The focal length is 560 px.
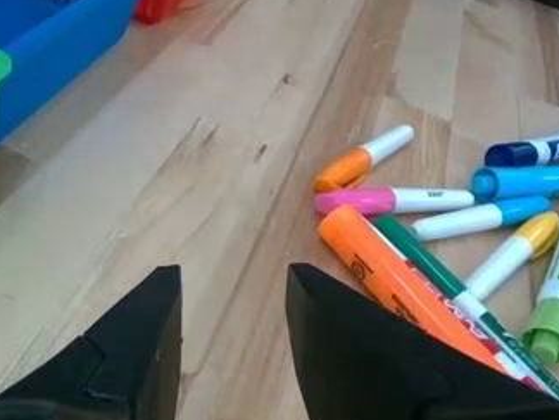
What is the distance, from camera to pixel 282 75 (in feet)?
1.12

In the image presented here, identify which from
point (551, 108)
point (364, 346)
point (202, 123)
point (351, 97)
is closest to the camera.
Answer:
point (364, 346)

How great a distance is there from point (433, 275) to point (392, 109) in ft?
0.45

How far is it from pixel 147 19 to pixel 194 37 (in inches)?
1.21

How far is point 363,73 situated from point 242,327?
223 mm

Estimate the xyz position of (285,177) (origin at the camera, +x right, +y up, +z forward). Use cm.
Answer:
(0.2, 1.6, 27.6)

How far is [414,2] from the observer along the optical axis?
0.49 meters

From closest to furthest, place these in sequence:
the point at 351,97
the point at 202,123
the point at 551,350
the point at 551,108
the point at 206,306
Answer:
1. the point at 206,306
2. the point at 551,350
3. the point at 202,123
4. the point at 351,97
5. the point at 551,108

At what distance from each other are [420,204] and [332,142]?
0.06 metres

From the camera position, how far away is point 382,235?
0.24 m

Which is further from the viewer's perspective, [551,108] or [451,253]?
[551,108]

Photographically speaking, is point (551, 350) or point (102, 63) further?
point (102, 63)

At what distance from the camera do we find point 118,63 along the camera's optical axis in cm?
30.0

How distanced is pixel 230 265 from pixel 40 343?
0.08 metres

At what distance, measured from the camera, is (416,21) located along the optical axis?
46.1 centimetres

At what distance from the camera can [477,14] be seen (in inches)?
20.07

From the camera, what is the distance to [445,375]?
6.8 cm

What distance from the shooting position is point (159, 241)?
222 millimetres

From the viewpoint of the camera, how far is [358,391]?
0.08 m

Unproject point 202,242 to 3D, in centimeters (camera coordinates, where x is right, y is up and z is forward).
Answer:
(-3.2, -1.3, 22.9)

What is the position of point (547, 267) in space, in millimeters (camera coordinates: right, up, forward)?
(125, -27, 288)

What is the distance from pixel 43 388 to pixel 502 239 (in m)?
0.27

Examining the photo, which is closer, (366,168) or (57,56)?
(57,56)
